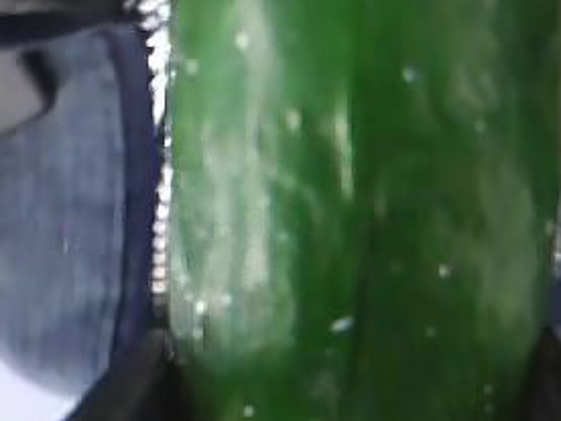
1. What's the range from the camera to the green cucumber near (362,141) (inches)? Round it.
4 in
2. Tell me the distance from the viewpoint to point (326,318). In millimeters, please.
95 mm
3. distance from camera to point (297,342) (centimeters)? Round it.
10 cm
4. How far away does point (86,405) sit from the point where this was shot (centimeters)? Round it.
10 cm
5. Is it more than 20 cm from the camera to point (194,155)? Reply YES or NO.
NO
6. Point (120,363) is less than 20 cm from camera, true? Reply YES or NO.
YES
